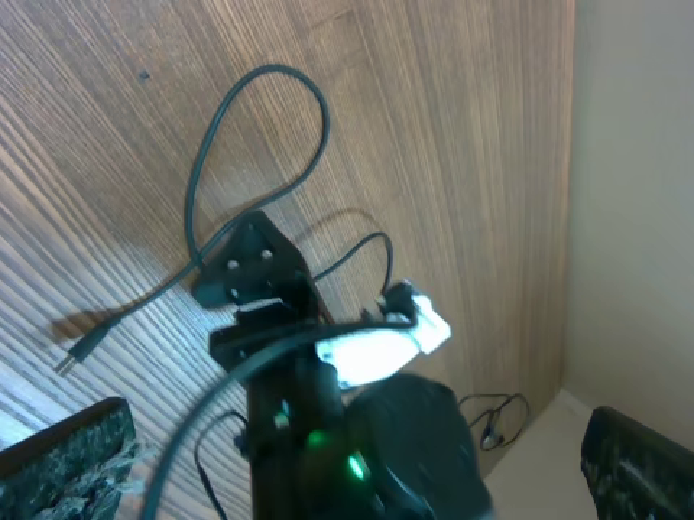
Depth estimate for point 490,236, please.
22.7in
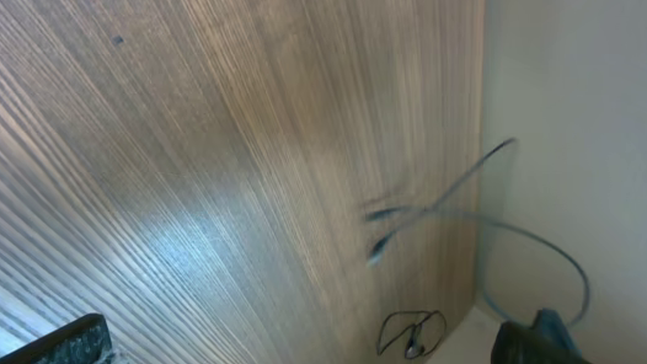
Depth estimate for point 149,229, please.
13.3in
